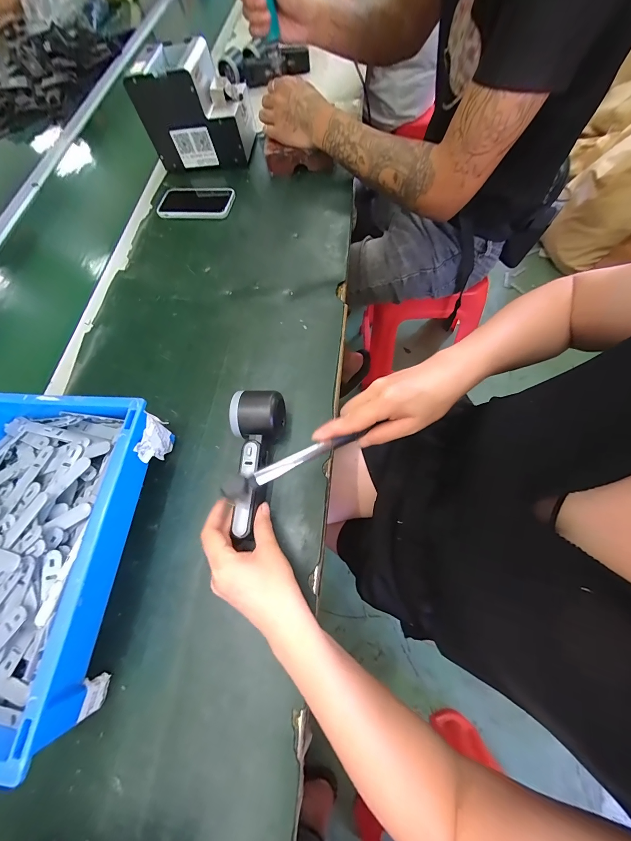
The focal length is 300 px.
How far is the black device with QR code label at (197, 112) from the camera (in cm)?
58.8
